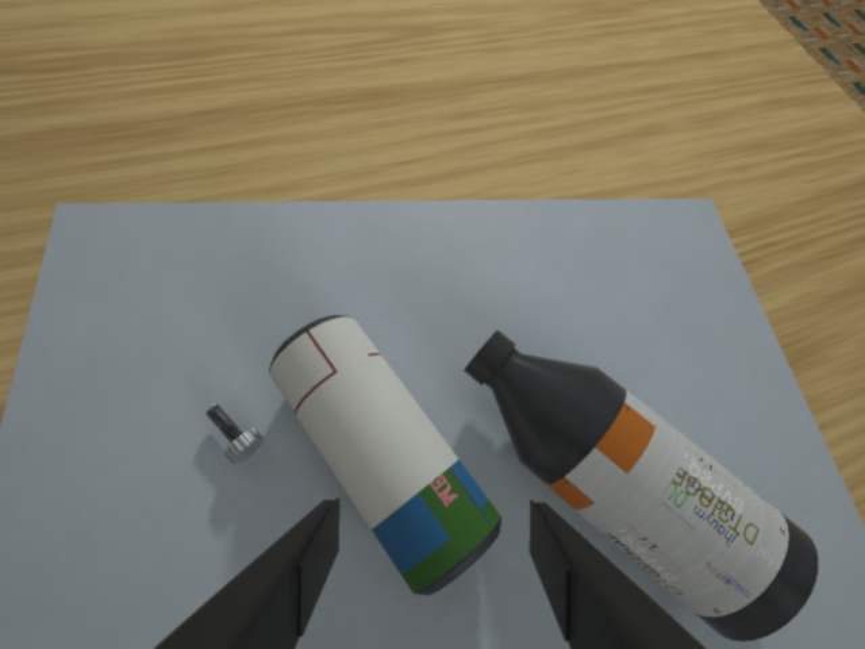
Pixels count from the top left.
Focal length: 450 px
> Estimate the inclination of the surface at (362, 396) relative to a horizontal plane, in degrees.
4
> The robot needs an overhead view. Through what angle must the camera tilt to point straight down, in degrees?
26
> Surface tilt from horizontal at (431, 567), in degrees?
35
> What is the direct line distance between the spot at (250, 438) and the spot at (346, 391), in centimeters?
6.2
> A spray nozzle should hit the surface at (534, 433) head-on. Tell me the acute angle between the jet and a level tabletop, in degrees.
29
